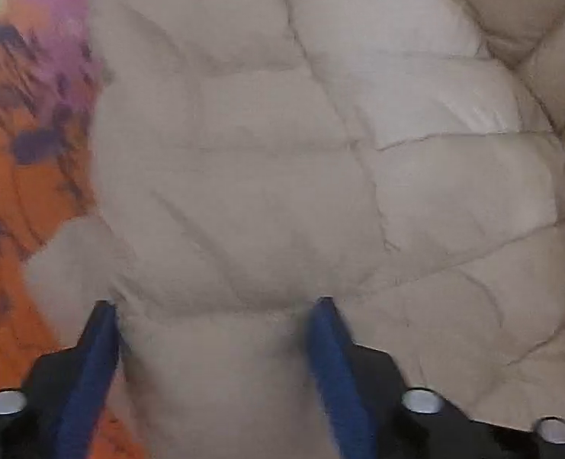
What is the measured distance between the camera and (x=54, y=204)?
16.5 cm

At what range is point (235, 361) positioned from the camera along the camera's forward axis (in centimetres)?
11.7

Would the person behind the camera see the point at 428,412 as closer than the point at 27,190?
Yes

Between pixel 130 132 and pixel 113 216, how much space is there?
0.031 metres

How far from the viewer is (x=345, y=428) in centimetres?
8.2

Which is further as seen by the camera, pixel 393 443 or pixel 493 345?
pixel 493 345

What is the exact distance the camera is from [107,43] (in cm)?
16.1

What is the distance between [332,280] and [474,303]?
0.173 ft

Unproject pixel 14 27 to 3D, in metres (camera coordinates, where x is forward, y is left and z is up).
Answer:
(0.189, 0.129, 0.100)

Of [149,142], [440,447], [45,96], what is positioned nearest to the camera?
[440,447]

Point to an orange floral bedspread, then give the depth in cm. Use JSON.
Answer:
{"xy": [3, 248], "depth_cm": 15.3}

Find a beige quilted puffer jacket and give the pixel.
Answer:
(338, 125)

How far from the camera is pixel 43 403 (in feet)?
0.230

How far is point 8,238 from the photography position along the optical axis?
0.511 ft

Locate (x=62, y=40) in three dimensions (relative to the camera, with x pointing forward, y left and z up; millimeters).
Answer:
(197, 105, 92)

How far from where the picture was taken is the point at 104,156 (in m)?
0.141

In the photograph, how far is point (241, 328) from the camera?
12.0cm

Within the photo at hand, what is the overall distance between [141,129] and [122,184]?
22 millimetres

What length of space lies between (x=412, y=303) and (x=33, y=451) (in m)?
0.118
